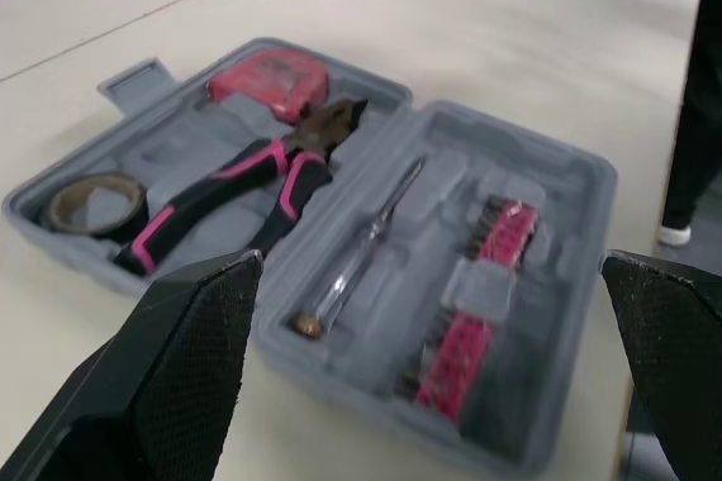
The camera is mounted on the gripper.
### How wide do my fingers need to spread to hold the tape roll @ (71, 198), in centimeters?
Approx. 4.3 centimeters

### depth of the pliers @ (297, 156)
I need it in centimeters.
Approx. 26.8 centimeters

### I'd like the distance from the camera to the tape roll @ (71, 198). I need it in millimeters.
Approx. 228 millimeters

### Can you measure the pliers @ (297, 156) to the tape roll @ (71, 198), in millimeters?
Approx. 109 millimeters

